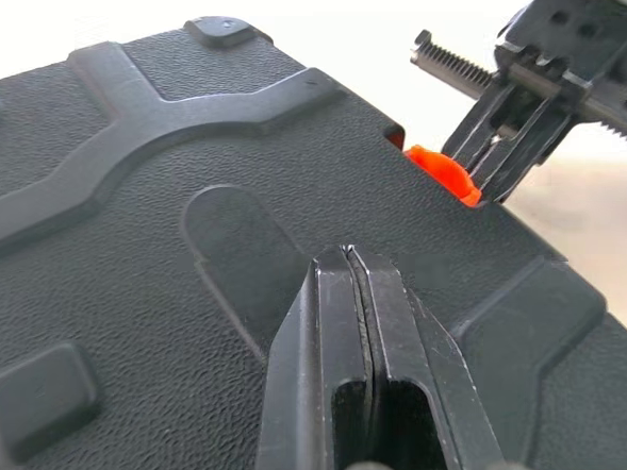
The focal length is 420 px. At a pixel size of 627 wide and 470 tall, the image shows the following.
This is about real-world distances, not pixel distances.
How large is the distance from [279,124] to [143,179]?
1.96 inches

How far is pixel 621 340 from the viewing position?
111 millimetres

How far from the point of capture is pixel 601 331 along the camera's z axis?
11.2 cm

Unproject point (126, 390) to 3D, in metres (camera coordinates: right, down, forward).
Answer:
(-0.042, 0.035, 0.093)

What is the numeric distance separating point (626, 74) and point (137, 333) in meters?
0.17

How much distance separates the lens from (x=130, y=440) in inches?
3.41

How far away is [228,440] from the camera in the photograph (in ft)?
0.28

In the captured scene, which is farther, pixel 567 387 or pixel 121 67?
pixel 121 67

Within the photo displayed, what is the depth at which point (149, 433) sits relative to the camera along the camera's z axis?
8.6 cm

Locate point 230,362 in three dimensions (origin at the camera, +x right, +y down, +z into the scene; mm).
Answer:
(-19, 29, 95)

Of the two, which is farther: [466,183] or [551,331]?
[466,183]

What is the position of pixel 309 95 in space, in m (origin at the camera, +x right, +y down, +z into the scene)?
(-0.002, -0.052, 0.157)

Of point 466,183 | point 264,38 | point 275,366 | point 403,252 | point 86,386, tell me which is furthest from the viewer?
point 264,38

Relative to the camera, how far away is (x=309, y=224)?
121mm

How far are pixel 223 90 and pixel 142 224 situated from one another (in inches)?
2.58

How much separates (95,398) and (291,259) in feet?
0.18

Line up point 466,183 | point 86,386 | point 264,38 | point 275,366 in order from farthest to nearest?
point 264,38 → point 466,183 → point 86,386 → point 275,366

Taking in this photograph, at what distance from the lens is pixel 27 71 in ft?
0.54

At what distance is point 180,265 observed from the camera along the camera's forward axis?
0.11 m

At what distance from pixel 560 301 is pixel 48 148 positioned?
0.540ft

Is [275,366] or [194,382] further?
[194,382]

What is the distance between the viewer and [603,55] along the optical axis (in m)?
0.14

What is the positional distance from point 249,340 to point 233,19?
140mm
